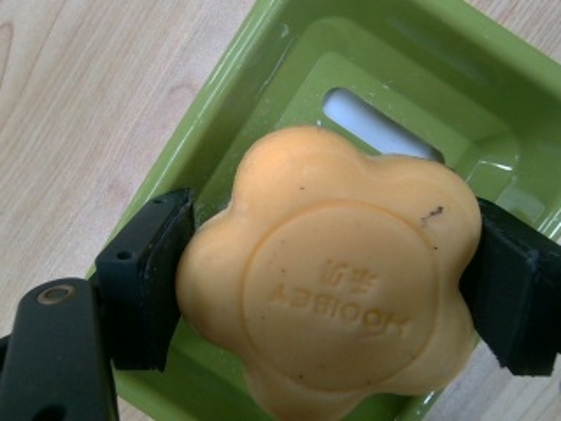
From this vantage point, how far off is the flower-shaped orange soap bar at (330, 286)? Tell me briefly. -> Somewhere near 63 millimetres.
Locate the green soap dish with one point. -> (521, 97)
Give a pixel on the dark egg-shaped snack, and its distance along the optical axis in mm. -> I don't see a dark egg-shaped snack.
